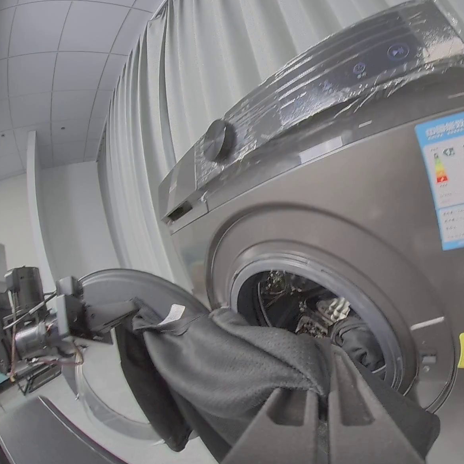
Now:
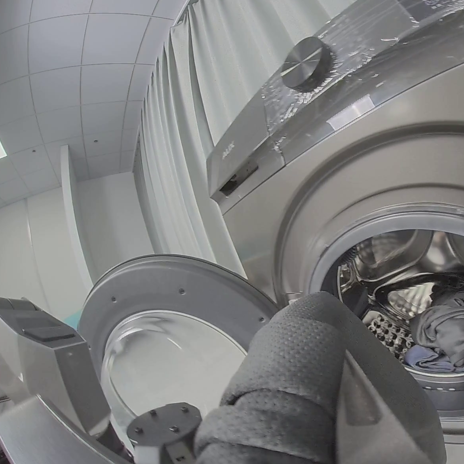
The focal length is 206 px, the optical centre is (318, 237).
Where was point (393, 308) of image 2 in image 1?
[322, 314]
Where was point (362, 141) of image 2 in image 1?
[252, 207]
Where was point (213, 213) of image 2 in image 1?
hidden
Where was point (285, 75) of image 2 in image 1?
[206, 147]
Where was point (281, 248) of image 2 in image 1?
[211, 268]
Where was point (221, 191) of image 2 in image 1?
[169, 216]
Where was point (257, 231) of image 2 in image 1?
[194, 254]
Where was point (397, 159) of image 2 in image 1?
[274, 222]
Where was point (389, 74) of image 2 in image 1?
[267, 162]
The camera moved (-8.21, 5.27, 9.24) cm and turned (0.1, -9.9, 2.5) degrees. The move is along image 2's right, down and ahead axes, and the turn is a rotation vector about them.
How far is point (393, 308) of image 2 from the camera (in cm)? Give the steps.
In image 1: (322, 314)
Lens distortion: too large to triangulate
Estimated depth ≈ 56.1 cm
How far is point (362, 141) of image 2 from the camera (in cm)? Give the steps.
In image 1: (252, 207)
Lens distortion: too large to triangulate
Estimated depth ≈ 17.7 cm
